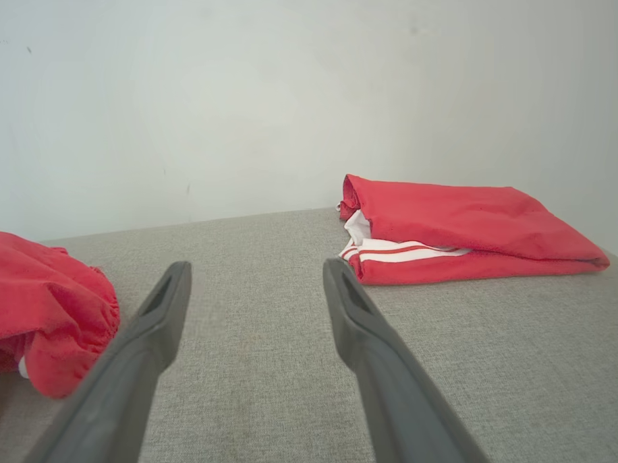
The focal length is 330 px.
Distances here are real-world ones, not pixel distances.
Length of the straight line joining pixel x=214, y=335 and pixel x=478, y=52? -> Estimated: 576 mm.
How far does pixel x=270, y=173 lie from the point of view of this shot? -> I'd estimate 583 mm.
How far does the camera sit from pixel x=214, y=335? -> Depth: 229 mm.
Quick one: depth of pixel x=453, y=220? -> Looks like 331 mm.
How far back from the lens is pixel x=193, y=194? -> Estimated at 578 mm.
